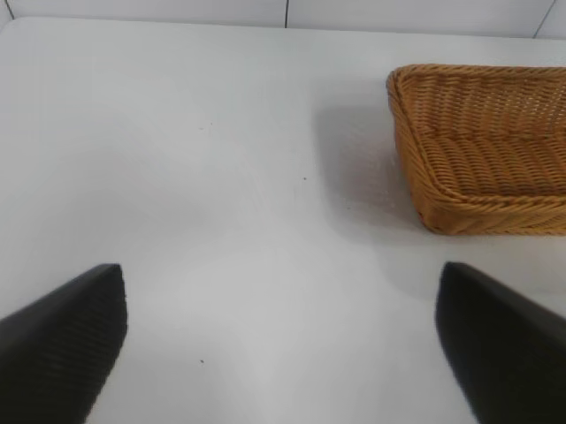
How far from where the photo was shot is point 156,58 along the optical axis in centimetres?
60.7

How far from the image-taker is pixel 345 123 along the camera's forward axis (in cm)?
54.9

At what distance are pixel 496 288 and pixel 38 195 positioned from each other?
0.447 meters

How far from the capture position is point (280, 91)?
0.580 meters

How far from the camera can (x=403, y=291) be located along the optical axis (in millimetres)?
397

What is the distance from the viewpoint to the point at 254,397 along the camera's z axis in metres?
0.329

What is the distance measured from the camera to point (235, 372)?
13.39 inches

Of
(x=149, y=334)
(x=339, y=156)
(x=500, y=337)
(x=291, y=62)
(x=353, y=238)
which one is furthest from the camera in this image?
(x=291, y=62)

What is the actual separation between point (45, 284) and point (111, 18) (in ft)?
1.457

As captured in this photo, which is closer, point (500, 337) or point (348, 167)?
point (500, 337)

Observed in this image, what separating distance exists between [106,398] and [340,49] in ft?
1.717

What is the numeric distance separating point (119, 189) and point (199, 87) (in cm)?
18.4

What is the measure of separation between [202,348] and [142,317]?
55 millimetres

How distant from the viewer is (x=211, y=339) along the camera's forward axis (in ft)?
1.166

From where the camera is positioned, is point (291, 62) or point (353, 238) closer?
point (353, 238)

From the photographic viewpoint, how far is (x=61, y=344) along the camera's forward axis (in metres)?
0.092

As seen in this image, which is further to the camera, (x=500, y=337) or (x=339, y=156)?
(x=339, y=156)

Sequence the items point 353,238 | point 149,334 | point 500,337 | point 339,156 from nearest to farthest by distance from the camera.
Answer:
point 500,337 < point 149,334 < point 353,238 < point 339,156

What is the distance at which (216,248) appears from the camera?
0.414 m

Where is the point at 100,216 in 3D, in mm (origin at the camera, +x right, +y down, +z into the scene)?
(-177, 16, 431)

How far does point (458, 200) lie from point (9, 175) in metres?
0.425

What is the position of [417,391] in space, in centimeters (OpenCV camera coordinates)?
(9.6, 14.2, 34.1)

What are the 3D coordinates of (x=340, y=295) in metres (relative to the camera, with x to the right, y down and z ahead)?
(0.044, 0.081, 0.390)
